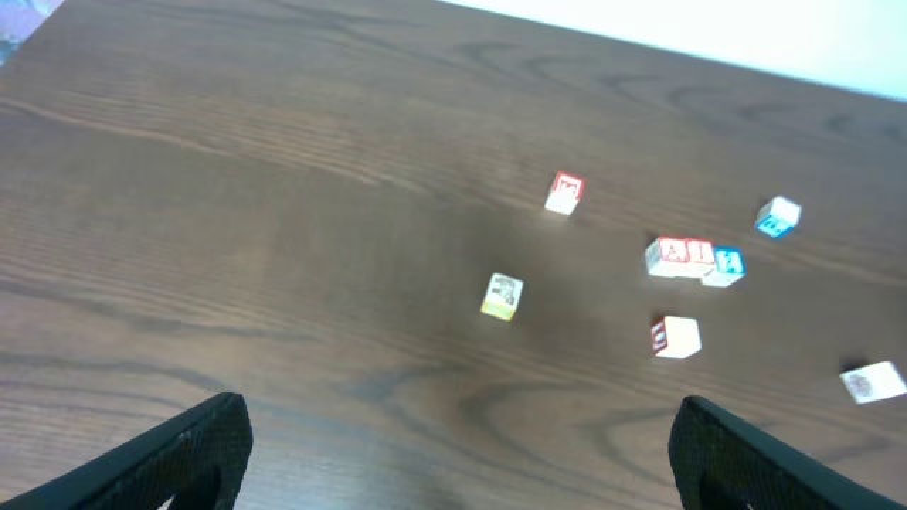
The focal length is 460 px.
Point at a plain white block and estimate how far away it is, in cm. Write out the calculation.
Location: (675, 332)
Edges: (675, 318), (675, 357)
Apparent size = 357 − 318 = 39 px
Real size ≈ 3.8 cm
Distance = focal length × real size / apparent size = 460 × 3.8 / 39 = 44.8 cm
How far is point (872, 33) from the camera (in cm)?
62.8
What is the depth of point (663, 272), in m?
0.491
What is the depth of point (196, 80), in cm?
54.4
